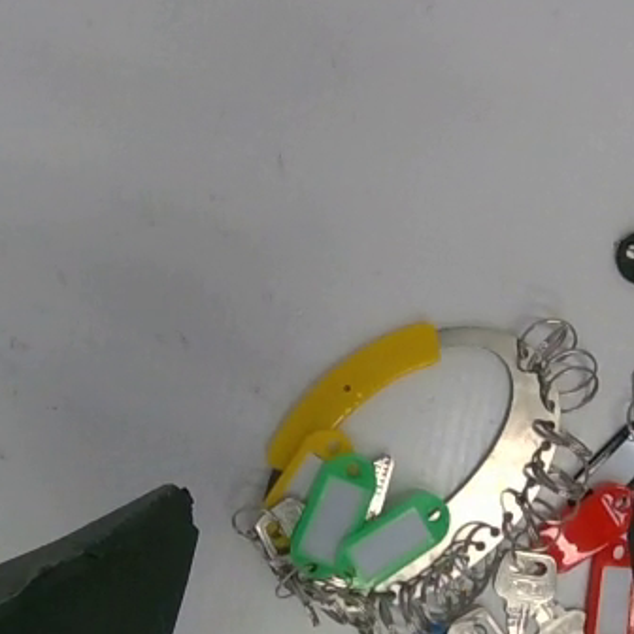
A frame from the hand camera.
For a person standing opposite the camera and facing it, which side of the red-tagged key seen at (597, 523) is the green tag seen at (393, 540) on from their point of view, left or right? Answer in JSON. Answer: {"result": "right"}
Along the camera's left-right direction, which way would the red-tagged key seen at (597, 523) have to move to get closer to the green tag seen at (393, 540): right or left? Answer in JSON. Answer: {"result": "left"}
